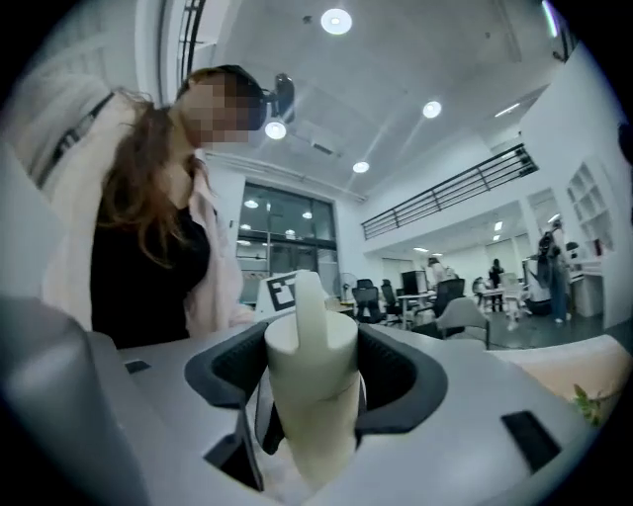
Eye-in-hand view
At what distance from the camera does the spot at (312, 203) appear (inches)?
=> Approximately 227.9 in
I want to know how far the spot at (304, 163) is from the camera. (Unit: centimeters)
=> Approximately 494.5 cm
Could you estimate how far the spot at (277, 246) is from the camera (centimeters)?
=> Approximately 478.1 cm
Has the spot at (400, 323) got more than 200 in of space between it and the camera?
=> No
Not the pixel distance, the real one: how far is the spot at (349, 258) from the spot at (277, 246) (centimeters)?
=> Approximately 272.4 cm
